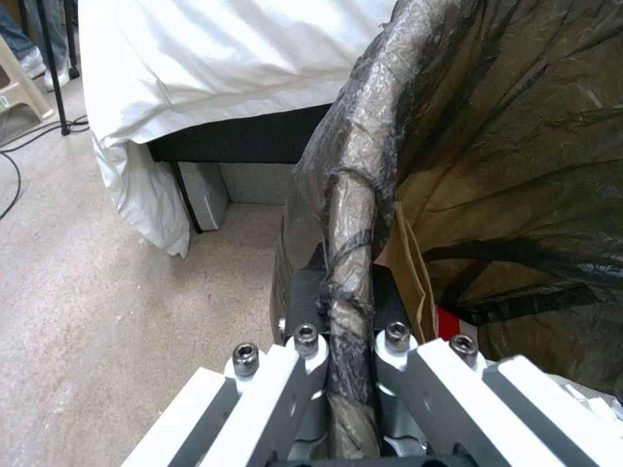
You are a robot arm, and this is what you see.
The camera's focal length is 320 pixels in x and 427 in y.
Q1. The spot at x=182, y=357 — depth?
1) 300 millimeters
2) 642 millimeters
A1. 2

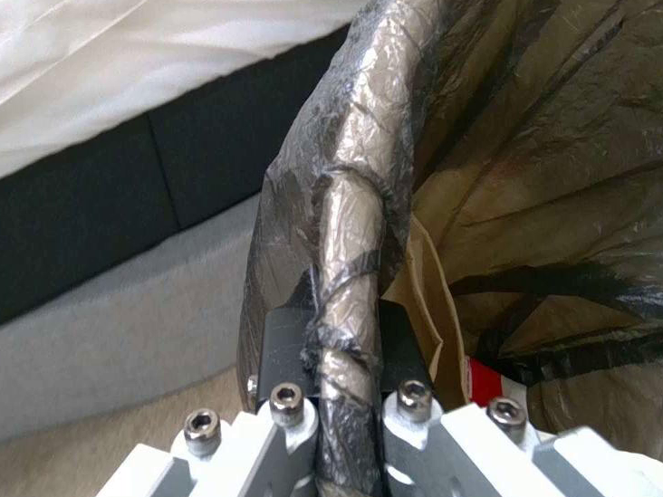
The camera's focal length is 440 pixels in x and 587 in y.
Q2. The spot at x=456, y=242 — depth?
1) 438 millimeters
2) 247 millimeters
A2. 2

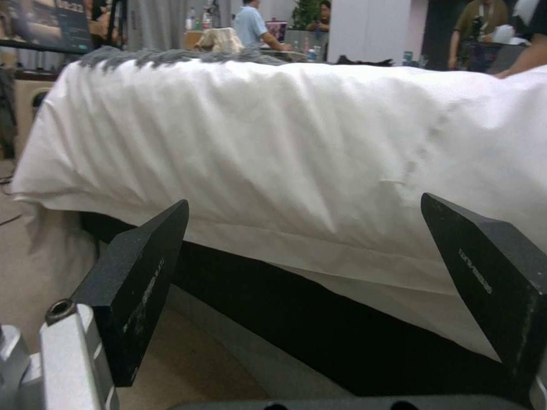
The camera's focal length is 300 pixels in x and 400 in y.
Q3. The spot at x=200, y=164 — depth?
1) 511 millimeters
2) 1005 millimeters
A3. 1

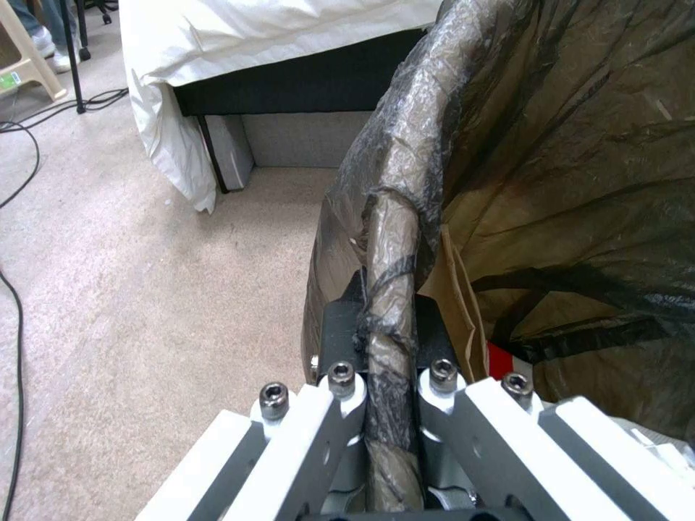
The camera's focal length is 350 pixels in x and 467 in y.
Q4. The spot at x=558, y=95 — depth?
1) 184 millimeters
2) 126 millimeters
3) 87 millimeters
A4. 1

